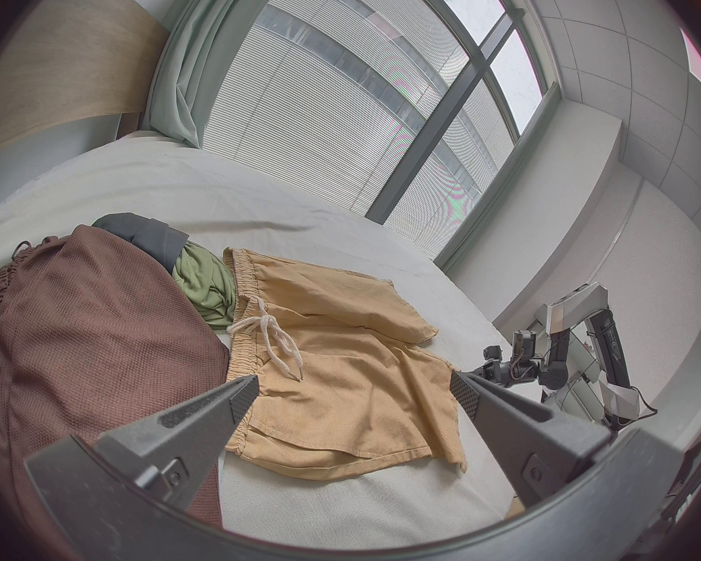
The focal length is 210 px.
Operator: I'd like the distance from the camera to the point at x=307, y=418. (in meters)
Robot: 0.200 m
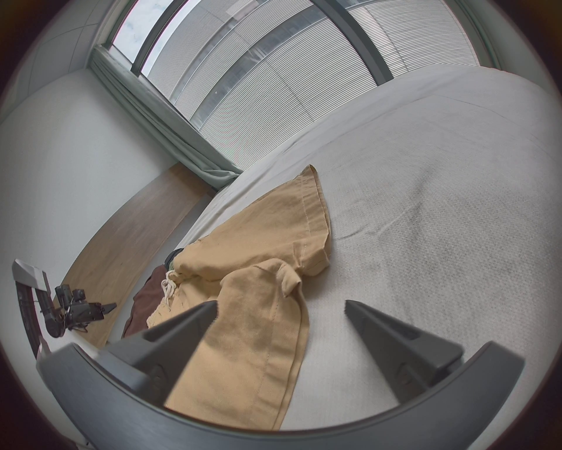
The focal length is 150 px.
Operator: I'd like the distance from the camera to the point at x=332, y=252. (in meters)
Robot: 0.129 m
